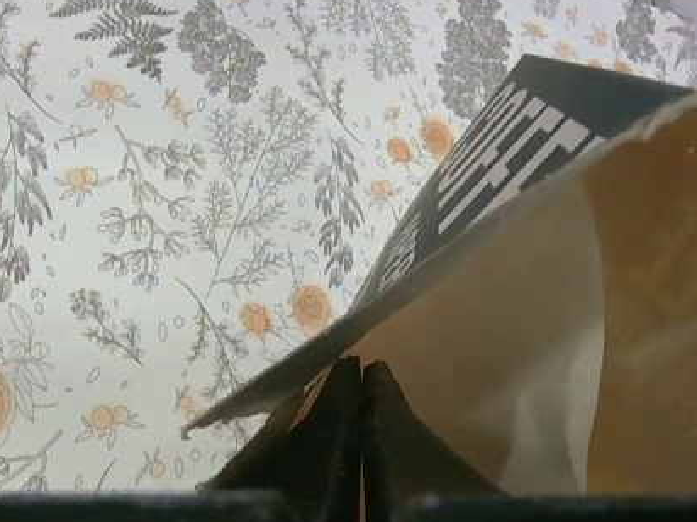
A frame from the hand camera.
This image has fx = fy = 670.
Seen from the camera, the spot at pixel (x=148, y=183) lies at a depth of 16.2 in.
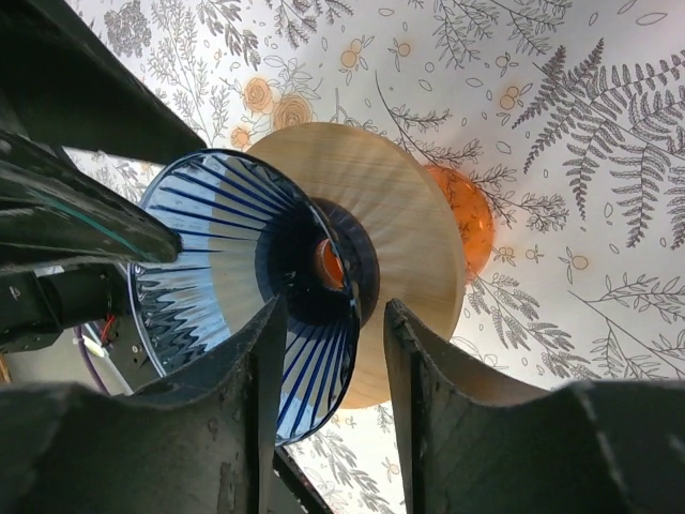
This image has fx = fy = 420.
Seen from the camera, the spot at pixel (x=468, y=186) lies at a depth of 10.8 in.
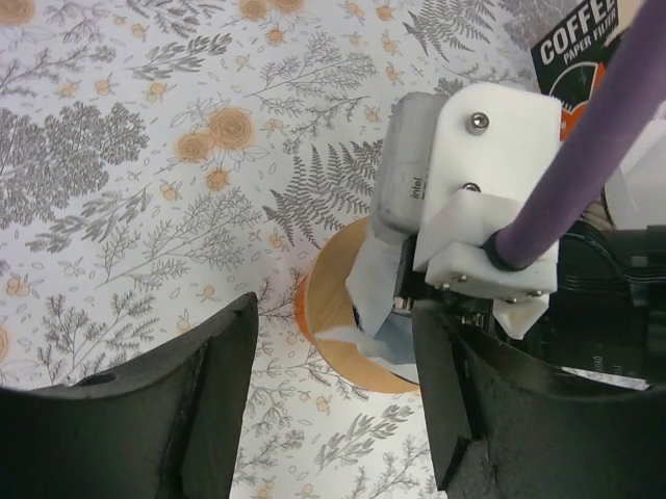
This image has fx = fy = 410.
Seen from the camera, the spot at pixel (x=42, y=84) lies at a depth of 14.3 in.
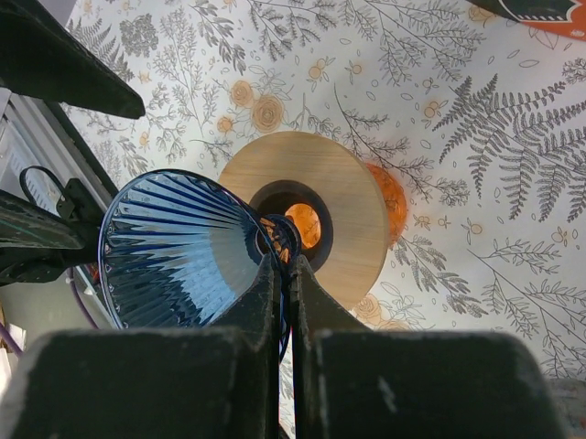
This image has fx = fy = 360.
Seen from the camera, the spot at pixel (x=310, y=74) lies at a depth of 13.8 in.
